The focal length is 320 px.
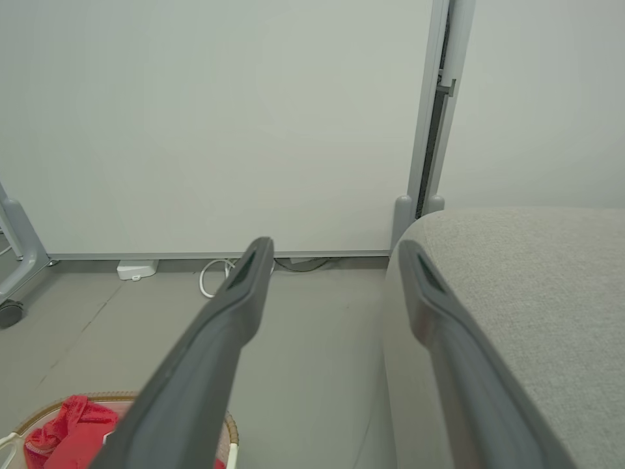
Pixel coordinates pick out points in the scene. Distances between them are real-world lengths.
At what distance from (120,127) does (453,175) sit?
2.432 ft

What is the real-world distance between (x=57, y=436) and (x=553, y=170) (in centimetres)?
102.8

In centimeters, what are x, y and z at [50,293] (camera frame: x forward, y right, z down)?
(87.1, -69.0, 15.5)

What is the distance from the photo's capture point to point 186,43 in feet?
1.980

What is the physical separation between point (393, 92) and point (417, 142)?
123 millimetres

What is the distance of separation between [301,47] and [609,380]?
648mm

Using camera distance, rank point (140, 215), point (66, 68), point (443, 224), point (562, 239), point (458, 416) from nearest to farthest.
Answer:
point (458, 416) → point (562, 239) → point (443, 224) → point (66, 68) → point (140, 215)

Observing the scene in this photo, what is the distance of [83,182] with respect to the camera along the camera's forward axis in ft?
2.522

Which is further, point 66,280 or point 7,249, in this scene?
point 7,249

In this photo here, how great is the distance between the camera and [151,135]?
701 mm

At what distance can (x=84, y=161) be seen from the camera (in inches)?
29.13

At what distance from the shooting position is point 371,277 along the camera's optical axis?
87.5 cm

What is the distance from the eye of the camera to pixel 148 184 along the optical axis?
766mm

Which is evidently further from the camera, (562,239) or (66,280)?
(66,280)

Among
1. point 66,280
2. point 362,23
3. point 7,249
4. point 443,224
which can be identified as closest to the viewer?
point 443,224

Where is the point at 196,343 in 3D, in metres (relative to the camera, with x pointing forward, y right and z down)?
(0.071, -0.025, 0.023)

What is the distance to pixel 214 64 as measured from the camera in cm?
62.1

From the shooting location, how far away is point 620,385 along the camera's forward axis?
206 mm

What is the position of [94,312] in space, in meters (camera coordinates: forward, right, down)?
(0.807, -0.532, 0.190)

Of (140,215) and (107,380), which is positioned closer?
(107,380)

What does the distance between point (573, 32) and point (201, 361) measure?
2.674 ft

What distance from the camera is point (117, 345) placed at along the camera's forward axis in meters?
0.720

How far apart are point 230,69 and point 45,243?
2.264 feet
